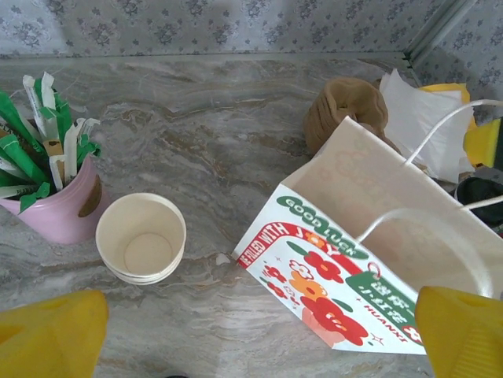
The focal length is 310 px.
> Is the paper cup near <142, 230> less than 200mm away from the gripper tips or not? (Y/N)
N
> If the hand keeps moving straight where it points, how far until the fingertips are level with the bag near <351, 289> in millimeters?
147mm
> How far across, left or right, is the bag near <351, 289> from the jaws in millimeters?
right by 85mm
